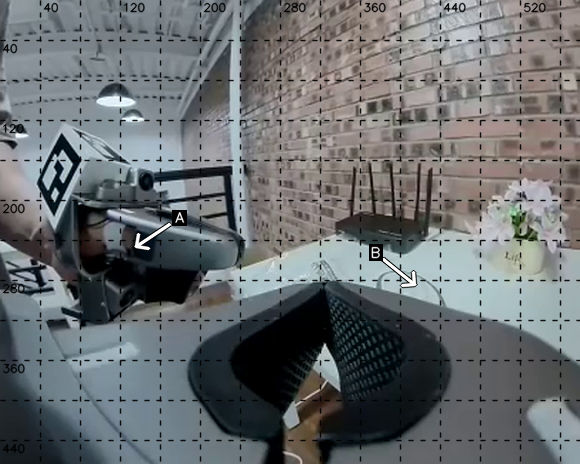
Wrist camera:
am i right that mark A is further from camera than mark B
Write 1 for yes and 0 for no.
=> 0
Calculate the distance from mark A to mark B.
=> 45.4 cm.
